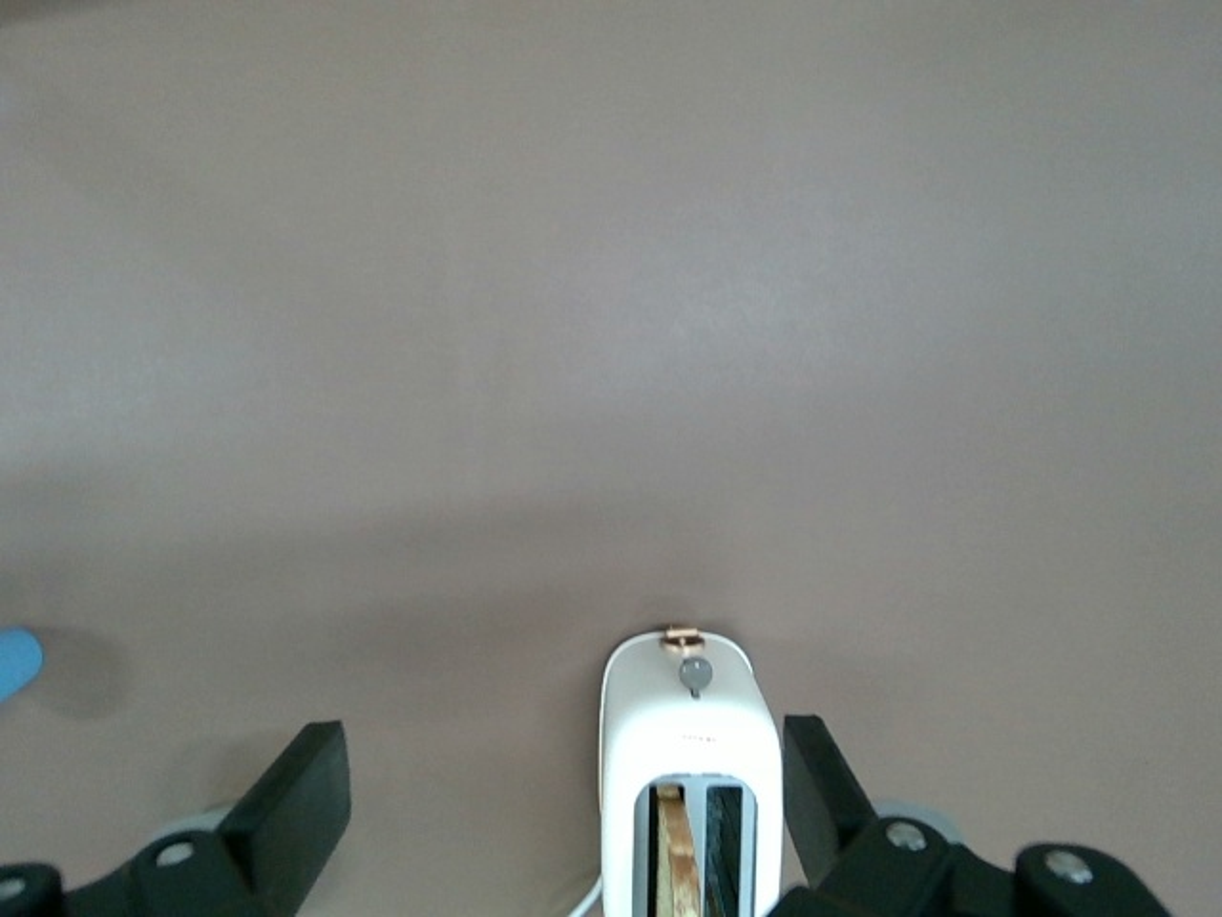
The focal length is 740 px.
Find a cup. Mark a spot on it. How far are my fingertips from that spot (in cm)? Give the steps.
Where the fingertips would meet: pixel (567, 730), depth ≈ 16.4 cm
Cup: pixel (18, 661), depth ≈ 65.2 cm
Ahead = object depth − fingertip depth = 65.2 − 16.4 = 48.8 cm
Right of the fingertips ≈ -52.2 cm
Down from the fingertips ≈ 11.9 cm
Total distance = √(ahead² + right² + down²) = √(48.8² + (-52.2)² + 11.9²) = 72.4 cm
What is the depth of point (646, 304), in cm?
64.6
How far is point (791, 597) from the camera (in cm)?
67.3
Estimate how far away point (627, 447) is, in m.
0.66
